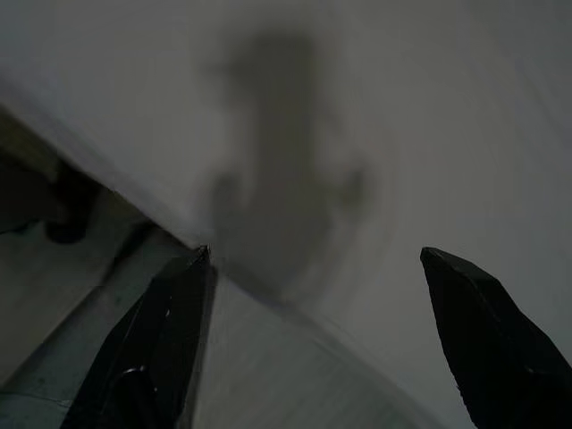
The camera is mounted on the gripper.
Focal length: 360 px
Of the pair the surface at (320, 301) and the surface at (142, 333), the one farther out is the surface at (320, 301).
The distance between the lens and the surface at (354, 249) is 0.21 m.
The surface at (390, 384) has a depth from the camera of 0.24 m.
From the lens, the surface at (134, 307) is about 0.08 m away.
